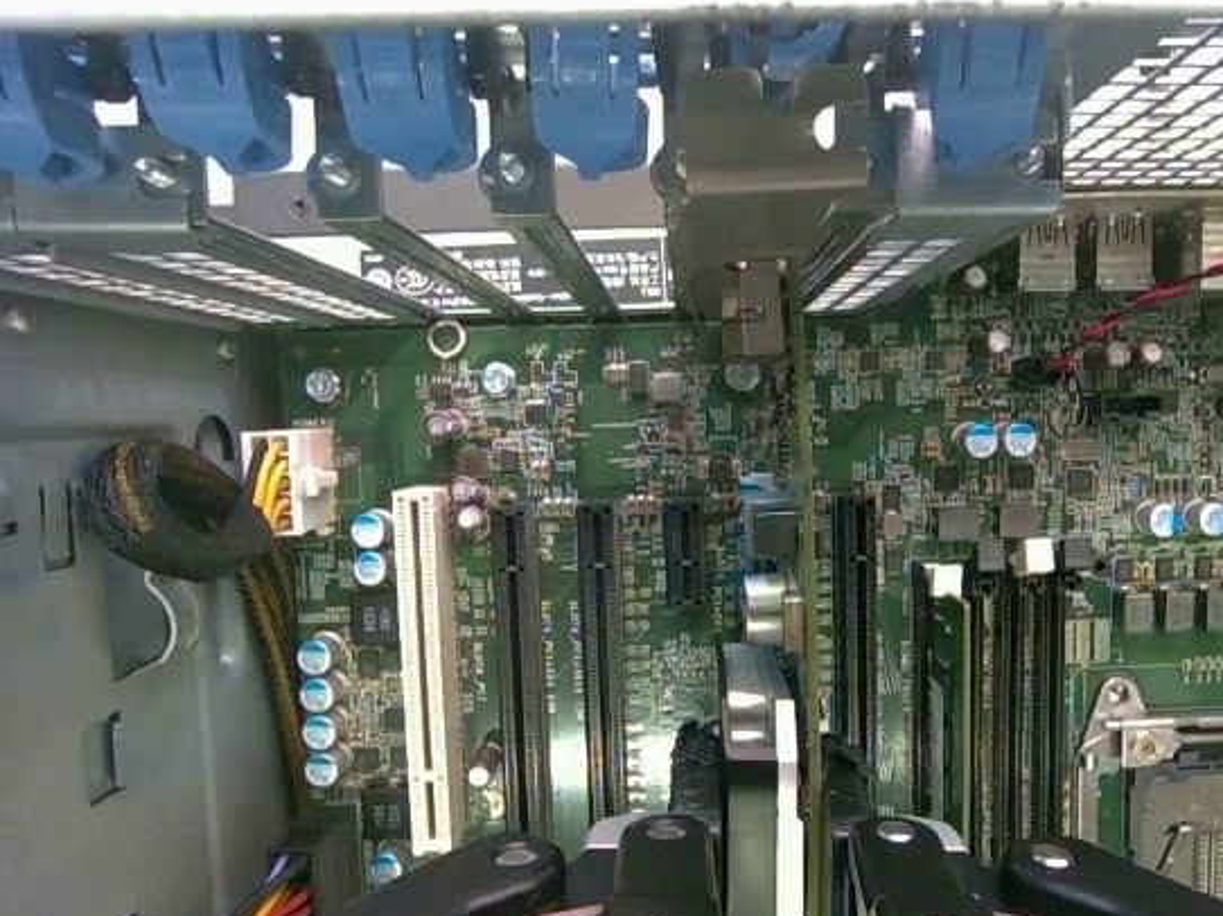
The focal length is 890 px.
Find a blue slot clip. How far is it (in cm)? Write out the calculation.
Pixel: (407, 98)
Edges: (344, 112), (465, 85)
Apparent span = √((465 - 344)² + (112 - 85)²) = 124 px
Actual span ≈ 1.2 cm
Depth = focal length × actual span / apparent span = 890 × 1.2 / 124 = 8.6 cm
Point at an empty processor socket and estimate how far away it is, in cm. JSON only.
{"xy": [1219, 806], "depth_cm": 22.5}
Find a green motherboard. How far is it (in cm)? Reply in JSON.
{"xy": [1086, 499], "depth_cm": 21.9}
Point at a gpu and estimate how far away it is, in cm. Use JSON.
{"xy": [759, 729], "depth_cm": 12.7}
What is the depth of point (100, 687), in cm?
15.7
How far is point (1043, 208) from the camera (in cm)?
10.7
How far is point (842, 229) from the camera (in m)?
0.12
